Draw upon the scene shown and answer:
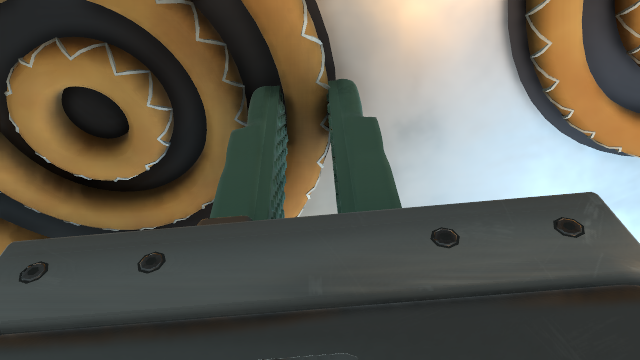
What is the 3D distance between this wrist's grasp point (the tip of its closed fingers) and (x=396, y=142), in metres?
0.056

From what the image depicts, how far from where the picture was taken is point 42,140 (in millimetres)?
170

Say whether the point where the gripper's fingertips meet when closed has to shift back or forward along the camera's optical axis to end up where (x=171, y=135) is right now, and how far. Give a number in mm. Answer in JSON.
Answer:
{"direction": "forward", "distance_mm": 22}

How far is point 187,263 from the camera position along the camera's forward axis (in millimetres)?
72

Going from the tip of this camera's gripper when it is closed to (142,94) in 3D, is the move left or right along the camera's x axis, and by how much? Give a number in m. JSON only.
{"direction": "left", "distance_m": 0.062}

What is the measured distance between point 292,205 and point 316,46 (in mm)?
67

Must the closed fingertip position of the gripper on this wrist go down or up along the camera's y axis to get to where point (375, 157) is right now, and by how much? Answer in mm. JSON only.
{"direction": "down", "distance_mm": 22}

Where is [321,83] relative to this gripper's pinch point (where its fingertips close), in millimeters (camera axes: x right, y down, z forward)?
(6, -5, -17)

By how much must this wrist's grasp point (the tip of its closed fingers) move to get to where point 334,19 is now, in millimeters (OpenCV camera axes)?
(11, -33, 1)

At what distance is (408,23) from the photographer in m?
0.164

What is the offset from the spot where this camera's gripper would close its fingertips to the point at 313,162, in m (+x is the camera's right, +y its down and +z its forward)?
(0.003, 0.021, 0.002)

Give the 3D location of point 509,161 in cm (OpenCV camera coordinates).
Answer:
(9.2, -0.9, 20.7)

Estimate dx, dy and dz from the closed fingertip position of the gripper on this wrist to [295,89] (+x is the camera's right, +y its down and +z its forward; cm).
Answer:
(-0.3, -0.3, -1.7)

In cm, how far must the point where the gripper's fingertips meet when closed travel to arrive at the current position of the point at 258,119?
3.1

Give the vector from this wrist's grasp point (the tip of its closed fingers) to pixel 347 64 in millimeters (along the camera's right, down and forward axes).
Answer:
(16, -19, 12)

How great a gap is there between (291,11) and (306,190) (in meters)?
0.070

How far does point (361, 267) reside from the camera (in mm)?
69

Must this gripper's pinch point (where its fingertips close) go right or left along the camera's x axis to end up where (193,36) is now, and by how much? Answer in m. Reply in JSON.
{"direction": "left", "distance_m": 0.038}

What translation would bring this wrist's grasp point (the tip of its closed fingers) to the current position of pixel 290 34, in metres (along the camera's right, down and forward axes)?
(-0.004, -0.018, -0.029)
